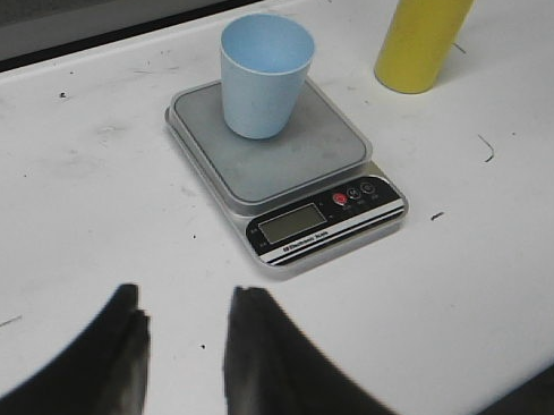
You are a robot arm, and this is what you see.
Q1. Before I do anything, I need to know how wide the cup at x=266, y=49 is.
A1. 6.6 cm

